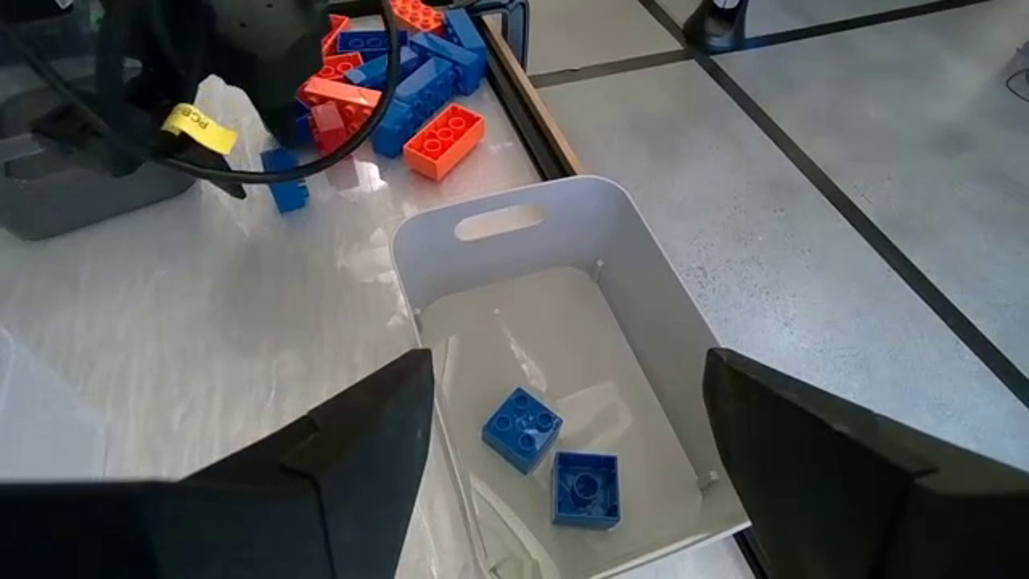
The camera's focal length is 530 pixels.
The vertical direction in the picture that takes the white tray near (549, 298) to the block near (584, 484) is down.
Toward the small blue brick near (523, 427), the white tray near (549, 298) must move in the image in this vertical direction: down.
